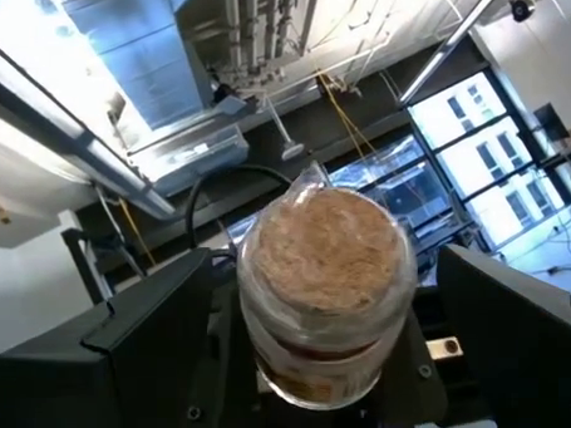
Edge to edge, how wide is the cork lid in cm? 3.2 cm
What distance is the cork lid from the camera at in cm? 9.0 cm
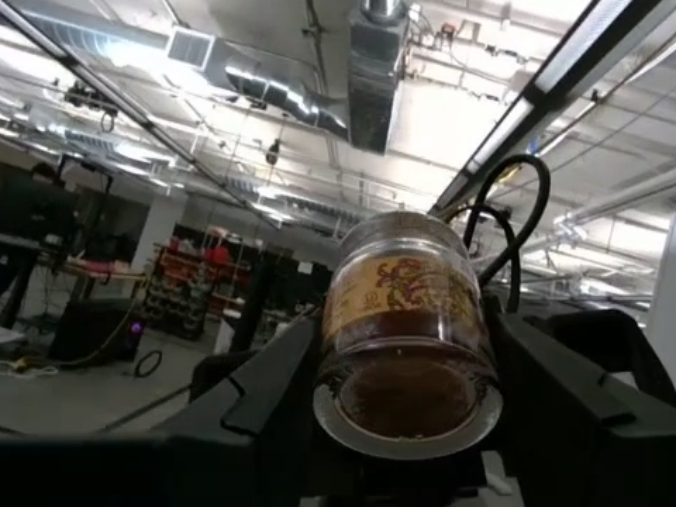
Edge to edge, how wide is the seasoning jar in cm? 3.4 cm
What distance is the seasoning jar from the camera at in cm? 9.3 cm
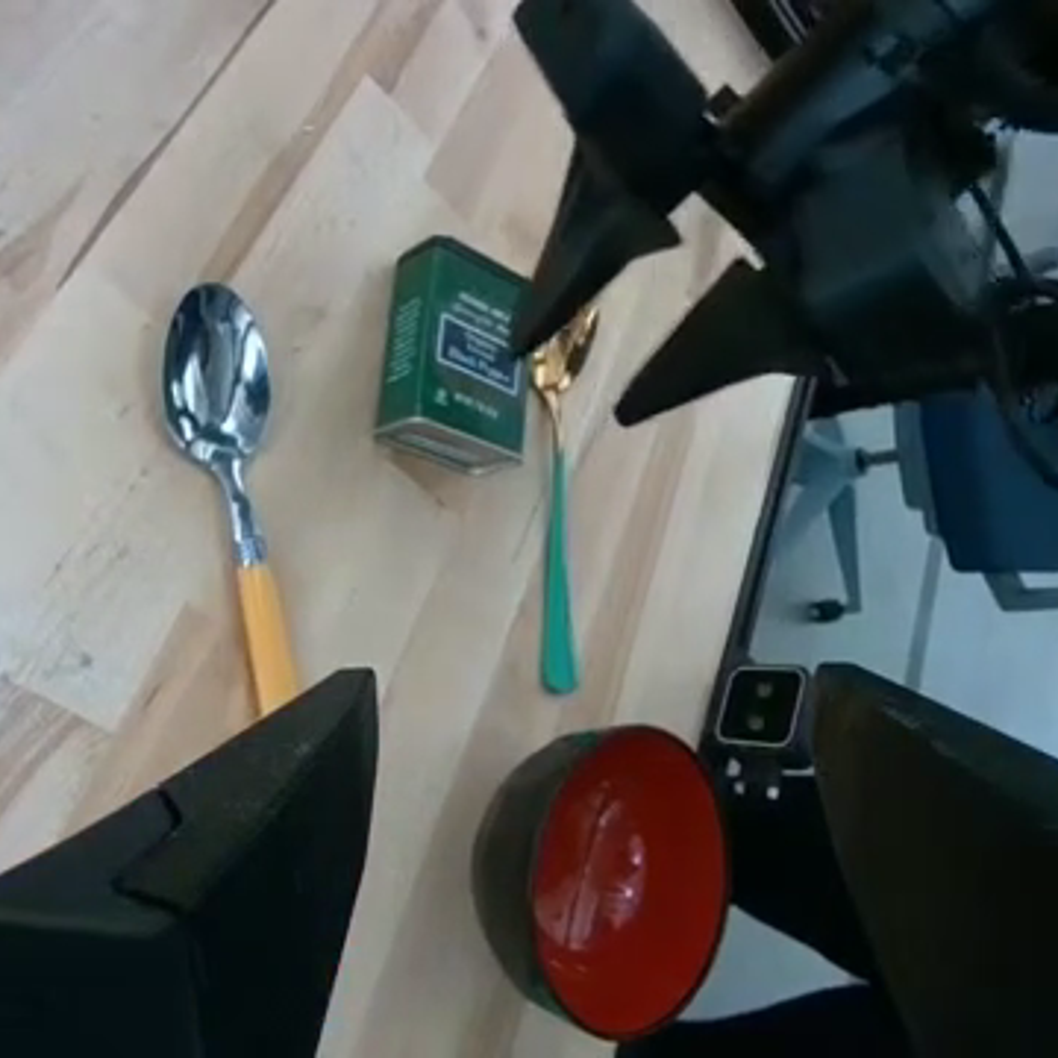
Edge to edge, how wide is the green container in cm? 5.8 cm
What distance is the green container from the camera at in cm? 37.4 cm
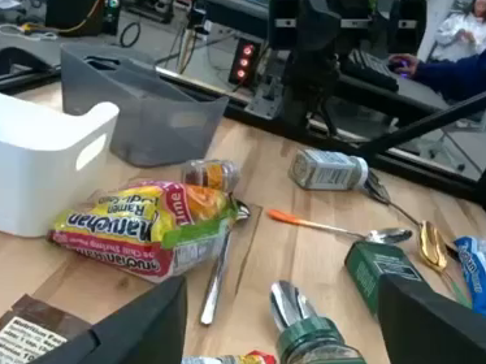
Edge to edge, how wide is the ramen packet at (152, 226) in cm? 7.1 cm
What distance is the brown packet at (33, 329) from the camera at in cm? 24.6 cm
